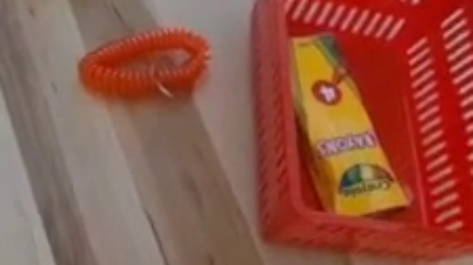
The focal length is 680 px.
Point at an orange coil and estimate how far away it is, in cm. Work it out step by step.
Position in the image: (146, 66)
Endpoints: (81, 73), (208, 59)
Size in the image = sqrt((208 - 81)^2 + (73 - 59)^2) = 128 px
Real size ≈ 6.1 cm
Depth = focal length * real size / size in the image = 680 * 6.1 / 128 = 32.4 cm
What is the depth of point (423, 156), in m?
0.34
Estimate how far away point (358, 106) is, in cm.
32.4
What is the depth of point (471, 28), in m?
0.33
